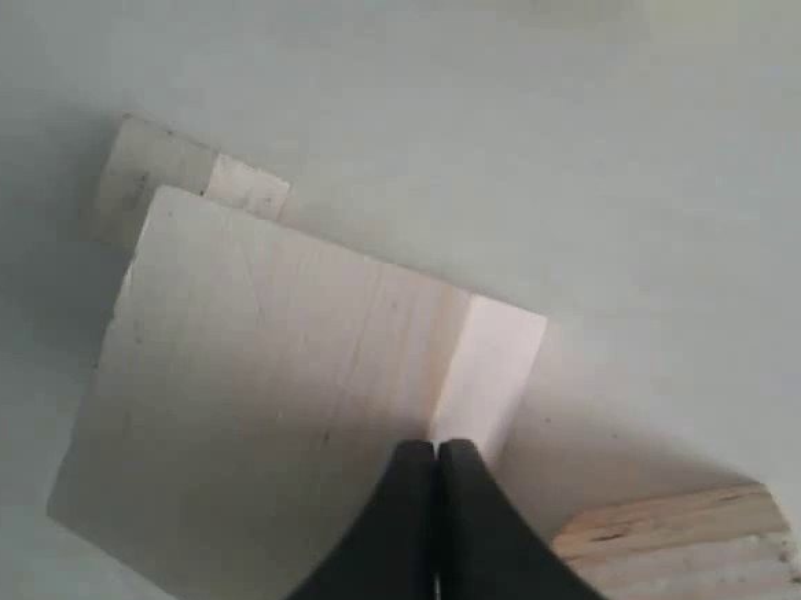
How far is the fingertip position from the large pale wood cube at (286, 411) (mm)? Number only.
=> 38
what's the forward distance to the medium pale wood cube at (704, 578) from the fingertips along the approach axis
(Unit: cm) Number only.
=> 0.8
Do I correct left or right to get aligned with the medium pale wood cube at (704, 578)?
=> right
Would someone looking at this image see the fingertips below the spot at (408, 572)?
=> no
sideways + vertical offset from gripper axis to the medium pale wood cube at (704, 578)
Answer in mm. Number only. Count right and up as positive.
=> [54, -25]
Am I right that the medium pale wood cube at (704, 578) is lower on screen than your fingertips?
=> yes
